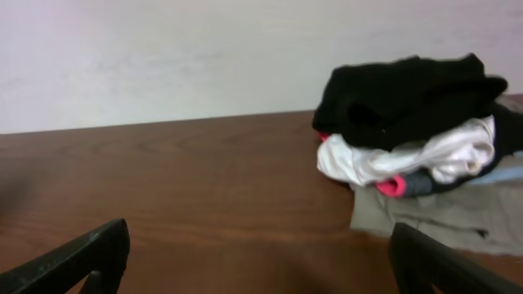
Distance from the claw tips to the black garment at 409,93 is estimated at 28.2 centimetres.
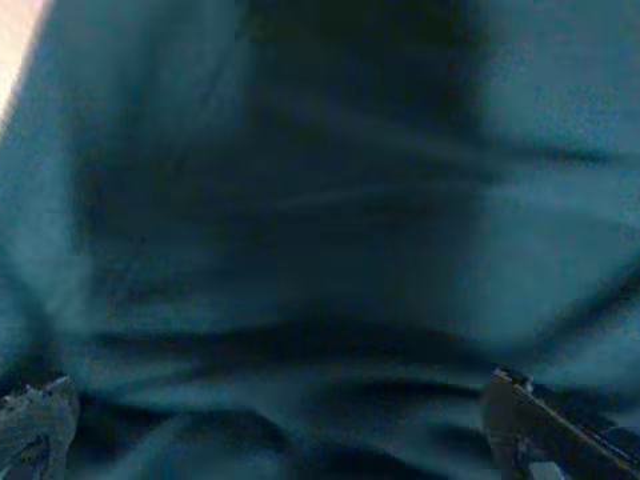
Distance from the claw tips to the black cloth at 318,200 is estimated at 9.6 centimetres.
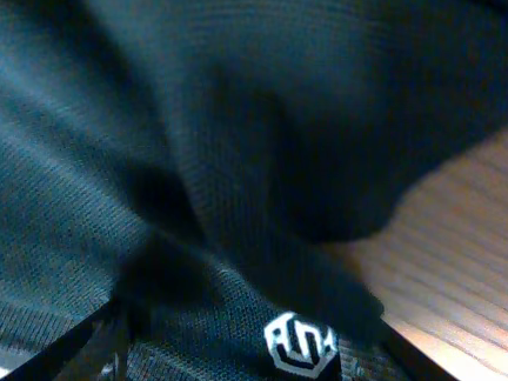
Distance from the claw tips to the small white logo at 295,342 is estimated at 1.5 centimetres.
